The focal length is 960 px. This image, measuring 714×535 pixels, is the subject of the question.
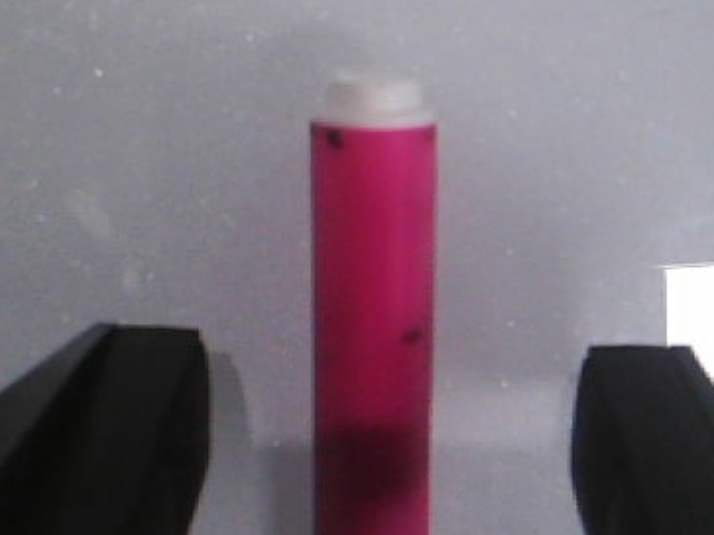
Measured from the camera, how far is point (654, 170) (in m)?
0.13

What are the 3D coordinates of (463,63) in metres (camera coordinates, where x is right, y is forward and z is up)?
(0.014, 0.124, 0.027)

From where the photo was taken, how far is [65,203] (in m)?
0.13

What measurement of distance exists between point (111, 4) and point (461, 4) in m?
0.04

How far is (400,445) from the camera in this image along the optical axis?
0.402ft

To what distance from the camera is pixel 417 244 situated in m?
0.12

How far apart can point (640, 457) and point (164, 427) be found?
46 millimetres

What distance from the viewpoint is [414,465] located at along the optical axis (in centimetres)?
12.5

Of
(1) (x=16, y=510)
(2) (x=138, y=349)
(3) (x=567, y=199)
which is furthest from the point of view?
(3) (x=567, y=199)

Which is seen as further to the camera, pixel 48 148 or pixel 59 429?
pixel 48 148

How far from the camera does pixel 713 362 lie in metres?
0.14

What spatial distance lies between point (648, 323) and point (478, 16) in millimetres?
49

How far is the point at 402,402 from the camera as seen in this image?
12.1cm

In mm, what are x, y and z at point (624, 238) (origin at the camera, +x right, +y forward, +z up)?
(37, 131, 4)

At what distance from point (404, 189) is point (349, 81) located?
18 mm

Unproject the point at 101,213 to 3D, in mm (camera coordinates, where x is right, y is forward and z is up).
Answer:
(-33, 126, 7)

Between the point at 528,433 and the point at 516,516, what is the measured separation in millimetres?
12

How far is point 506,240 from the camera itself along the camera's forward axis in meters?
0.13

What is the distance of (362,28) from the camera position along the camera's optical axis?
12.2cm

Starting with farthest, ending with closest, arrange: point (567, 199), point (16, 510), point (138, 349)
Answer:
point (567, 199), point (138, 349), point (16, 510)

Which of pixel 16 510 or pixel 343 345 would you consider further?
pixel 343 345

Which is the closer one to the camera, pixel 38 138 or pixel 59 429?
pixel 59 429

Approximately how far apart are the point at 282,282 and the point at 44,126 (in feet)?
0.12
